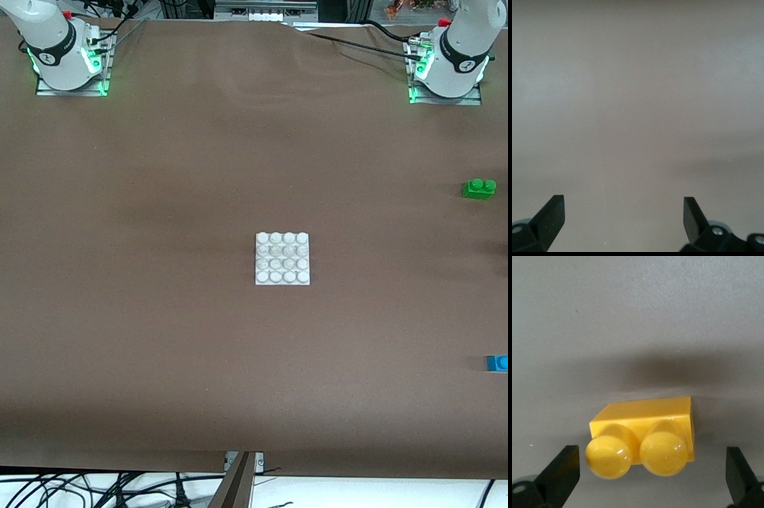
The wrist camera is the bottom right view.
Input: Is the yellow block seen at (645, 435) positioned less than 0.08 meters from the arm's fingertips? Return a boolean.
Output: true
